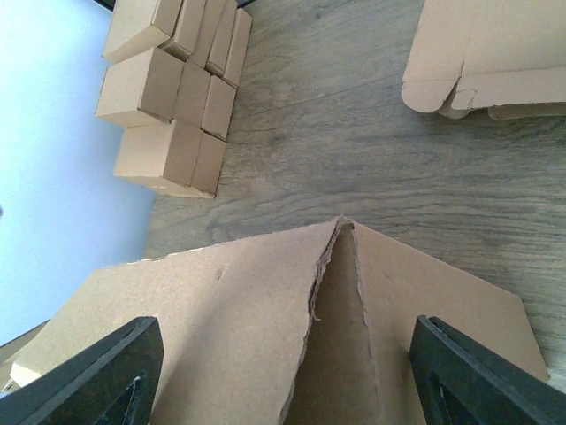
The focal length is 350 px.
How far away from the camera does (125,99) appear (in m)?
0.517

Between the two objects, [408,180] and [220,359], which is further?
[408,180]

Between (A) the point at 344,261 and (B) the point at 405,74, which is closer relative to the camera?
(A) the point at 344,261

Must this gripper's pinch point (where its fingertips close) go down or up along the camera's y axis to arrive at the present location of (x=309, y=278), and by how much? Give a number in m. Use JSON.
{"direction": "up", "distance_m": 0.019}

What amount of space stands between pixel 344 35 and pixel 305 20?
9.2 centimetres

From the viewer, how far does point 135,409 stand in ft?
0.274

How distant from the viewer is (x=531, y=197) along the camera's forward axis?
288 millimetres

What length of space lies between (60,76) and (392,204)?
0.655 m

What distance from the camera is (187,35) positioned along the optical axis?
51.6 centimetres

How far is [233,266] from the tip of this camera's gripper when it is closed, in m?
0.026

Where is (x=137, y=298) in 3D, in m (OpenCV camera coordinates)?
(-0.055, 0.033, 0.130)

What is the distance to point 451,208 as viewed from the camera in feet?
1.079

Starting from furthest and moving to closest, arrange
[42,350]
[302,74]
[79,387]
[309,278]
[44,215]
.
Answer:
[44,215] > [302,74] > [42,350] > [309,278] > [79,387]

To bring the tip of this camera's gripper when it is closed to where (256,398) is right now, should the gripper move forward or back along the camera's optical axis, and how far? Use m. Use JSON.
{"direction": "back", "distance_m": 0.028}

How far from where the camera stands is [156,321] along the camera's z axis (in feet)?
0.310

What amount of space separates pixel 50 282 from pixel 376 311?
28.95 inches

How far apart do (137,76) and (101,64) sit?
0.902 feet

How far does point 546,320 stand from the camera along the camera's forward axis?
0.266m

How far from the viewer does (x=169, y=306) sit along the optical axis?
4.37 inches

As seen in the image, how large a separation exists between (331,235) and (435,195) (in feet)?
0.950

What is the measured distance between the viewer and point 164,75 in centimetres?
49.8

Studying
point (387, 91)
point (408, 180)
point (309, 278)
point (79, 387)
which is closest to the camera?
point (79, 387)

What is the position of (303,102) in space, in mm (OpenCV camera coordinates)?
(32, -156, 489)

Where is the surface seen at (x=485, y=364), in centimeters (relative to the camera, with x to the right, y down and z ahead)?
(4.0, 3.0, 6.7)

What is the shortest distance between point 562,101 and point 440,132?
4.20 inches

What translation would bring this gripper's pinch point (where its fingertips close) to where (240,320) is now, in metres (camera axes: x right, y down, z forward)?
(-0.012, -0.007, -0.009)

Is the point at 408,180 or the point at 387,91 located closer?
the point at 408,180
